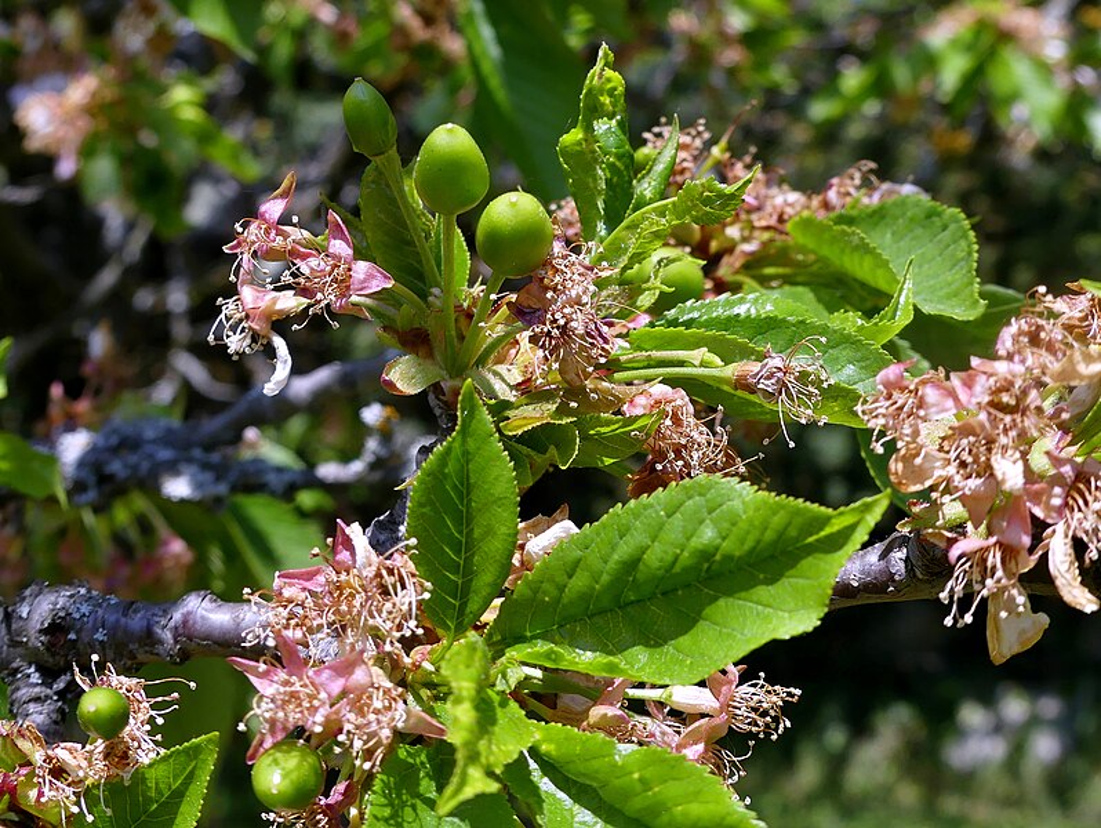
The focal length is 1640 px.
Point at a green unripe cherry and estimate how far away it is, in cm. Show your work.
Pixel: (450, 171)
Edges: (447, 124), (454, 214)
Size in the image = sqrt((454 - 447)**2 + (214 - 124)**2) = 90 px
Actual size ~ 1.2 cm
Distance = focal length * actual size / size in the image = 1640 * 1.2 / 90 = 21.9 cm
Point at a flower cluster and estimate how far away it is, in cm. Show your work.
Pixel: (340, 654)
Edges: (304, 817), (356, 525)
Size in the image = sqrt((356 - 304)**2 + (817 - 525)**2) = 297 px
Actual size ~ 3.8 cm
Distance = focal length * actual size / size in the image = 1640 * 3.8 / 297 = 21.0 cm
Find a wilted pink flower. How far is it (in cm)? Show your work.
Pixel: (348, 596)
Edges: (255, 602), (425, 591)
Size in the image = sqrt((425 - 255)**2 + (602 - 591)**2) = 170 px
Actual size ~ 2.2 cm
Distance = focal length * actual size / size in the image = 1640 * 2.2 / 170 = 21.2 cm
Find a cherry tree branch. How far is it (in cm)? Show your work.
Pixel: (224, 627)
Edges: (0, 652), (1093, 569)
Size in the image = sqrt((1093 - 0)**2 + (652 - 569)**2) = 1096 px
Actual size ~ 17.0 cm
Distance = focal length * actual size / size in the image = 1640 * 17.0 / 1096 = 25.4 cm
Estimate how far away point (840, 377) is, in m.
0.230
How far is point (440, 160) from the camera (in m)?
0.215
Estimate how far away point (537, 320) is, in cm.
22.1
